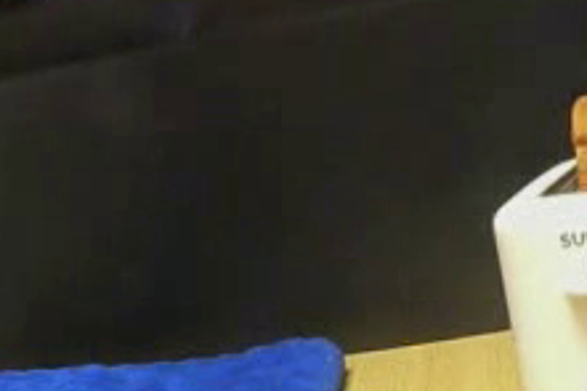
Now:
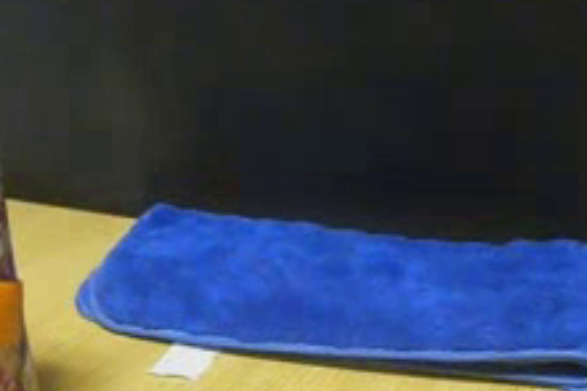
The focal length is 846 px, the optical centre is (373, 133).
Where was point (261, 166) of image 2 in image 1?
[51, 325]
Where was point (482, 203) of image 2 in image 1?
[221, 322]
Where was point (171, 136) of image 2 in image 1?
out of view
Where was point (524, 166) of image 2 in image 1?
[242, 286]
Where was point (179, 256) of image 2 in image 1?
out of view
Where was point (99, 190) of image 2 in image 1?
out of view
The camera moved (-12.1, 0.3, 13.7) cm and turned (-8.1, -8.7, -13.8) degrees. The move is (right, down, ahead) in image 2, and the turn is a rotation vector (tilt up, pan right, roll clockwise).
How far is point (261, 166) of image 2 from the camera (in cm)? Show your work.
Same point in image 1: (51, 325)
Lens distortion: too large to triangulate
Depth ≈ 61.8 cm
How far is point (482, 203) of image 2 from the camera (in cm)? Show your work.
Same point in image 1: (221, 322)
Lens distortion: too large to triangulate
Depth ≈ 56.7 cm
